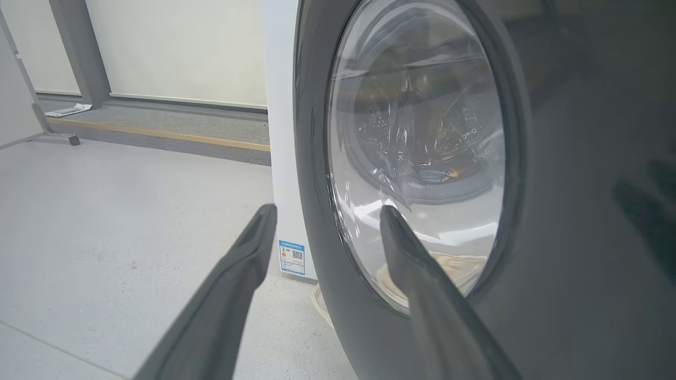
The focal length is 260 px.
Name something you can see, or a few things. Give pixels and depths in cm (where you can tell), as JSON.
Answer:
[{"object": "grey post", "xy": [80, 53], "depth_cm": 134.1}, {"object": "door", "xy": [554, 211]}]

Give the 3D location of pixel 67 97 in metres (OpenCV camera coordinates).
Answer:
(-1.755, -0.676, 1.539)

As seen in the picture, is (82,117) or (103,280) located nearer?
(103,280)

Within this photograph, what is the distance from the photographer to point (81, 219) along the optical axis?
2.991 feet

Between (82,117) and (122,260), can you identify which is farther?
(82,117)

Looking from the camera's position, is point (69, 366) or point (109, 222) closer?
point (69, 366)

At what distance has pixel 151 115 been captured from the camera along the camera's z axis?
1548 mm

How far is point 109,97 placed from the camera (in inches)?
61.43

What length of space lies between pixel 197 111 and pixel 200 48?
37.7cm

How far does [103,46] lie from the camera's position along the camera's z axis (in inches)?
55.09

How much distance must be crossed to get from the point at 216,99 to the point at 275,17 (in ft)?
4.295

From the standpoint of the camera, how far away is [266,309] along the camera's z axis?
66.9cm

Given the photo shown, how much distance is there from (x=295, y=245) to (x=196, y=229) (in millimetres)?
467

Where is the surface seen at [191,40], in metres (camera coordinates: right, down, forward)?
(-0.784, -0.859, 1.318)

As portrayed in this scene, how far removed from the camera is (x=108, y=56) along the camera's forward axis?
4.699ft

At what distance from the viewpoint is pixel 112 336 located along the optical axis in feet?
1.894

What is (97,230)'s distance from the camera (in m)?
0.873

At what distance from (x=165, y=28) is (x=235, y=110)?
52.5 centimetres
